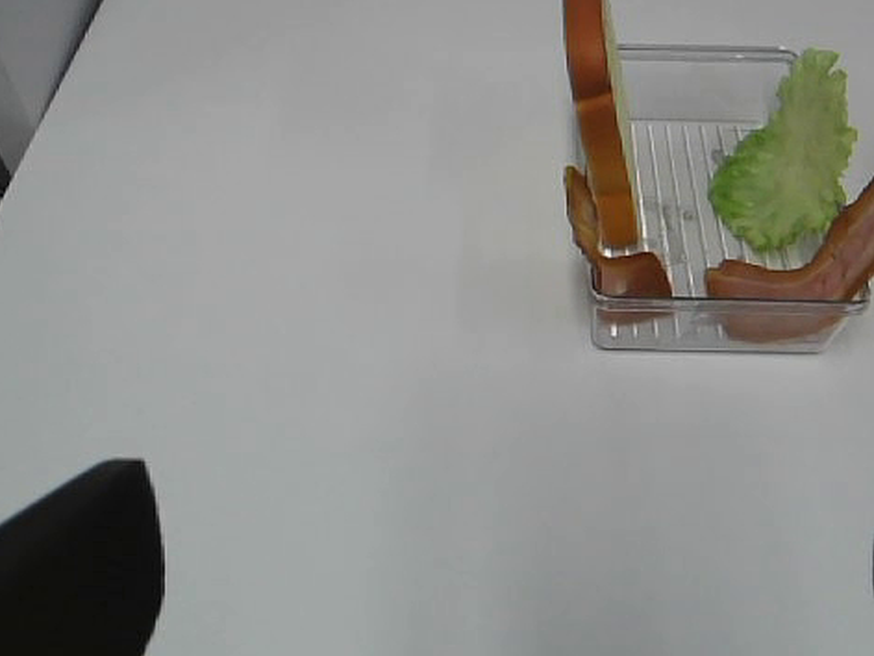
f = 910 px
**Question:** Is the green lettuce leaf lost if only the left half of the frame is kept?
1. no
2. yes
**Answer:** 2

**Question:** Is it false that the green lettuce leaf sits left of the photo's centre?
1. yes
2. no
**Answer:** 1

